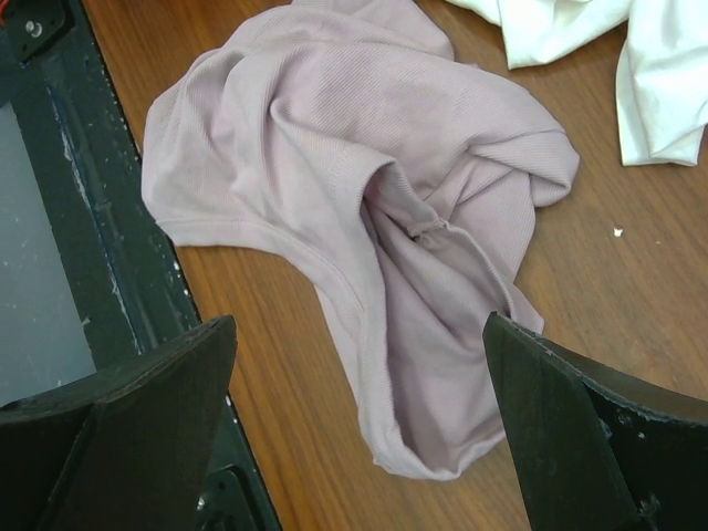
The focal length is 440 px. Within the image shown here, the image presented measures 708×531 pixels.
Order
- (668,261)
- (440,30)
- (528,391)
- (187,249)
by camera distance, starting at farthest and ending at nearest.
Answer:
(187,249)
(440,30)
(668,261)
(528,391)

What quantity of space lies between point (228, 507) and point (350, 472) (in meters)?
0.10

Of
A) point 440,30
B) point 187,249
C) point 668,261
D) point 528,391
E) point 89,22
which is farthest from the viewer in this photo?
point 89,22

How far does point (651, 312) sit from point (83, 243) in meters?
0.43

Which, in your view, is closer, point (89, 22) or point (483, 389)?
point (483, 389)

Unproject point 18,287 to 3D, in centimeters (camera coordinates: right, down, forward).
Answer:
(-32.1, 1.4, 40.1)

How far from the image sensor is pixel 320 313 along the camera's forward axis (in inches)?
12.07

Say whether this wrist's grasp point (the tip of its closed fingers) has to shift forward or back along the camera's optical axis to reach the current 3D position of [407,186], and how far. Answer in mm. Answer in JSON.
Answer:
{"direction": "forward", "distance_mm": 72}

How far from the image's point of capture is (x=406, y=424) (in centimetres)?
27.5

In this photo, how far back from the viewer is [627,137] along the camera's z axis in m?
0.24

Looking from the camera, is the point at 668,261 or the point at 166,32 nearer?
the point at 668,261

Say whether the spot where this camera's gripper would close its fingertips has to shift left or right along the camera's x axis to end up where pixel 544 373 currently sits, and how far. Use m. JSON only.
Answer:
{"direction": "right", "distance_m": 0.044}

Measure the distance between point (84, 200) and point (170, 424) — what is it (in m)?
0.35

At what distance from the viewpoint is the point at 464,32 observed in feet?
0.91

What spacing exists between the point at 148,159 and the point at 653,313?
356 millimetres

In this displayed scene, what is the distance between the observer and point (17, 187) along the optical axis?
40.6 centimetres

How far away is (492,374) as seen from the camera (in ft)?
0.47

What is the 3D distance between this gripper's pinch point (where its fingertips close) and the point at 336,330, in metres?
0.15

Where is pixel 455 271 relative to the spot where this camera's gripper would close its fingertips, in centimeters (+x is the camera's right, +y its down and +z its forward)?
(5.4, -1.8, 10.0)

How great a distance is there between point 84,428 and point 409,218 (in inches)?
7.72

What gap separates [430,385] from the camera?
0.902 feet

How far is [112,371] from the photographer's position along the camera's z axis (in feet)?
0.31

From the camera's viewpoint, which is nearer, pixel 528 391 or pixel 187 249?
pixel 528 391

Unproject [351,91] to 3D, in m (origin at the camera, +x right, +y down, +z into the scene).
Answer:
(-0.007, -0.105, 0.251)

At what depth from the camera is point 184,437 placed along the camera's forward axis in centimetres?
10.7

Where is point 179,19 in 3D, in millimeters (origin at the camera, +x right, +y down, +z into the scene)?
(-152, -210, 356)

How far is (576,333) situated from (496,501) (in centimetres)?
11.4
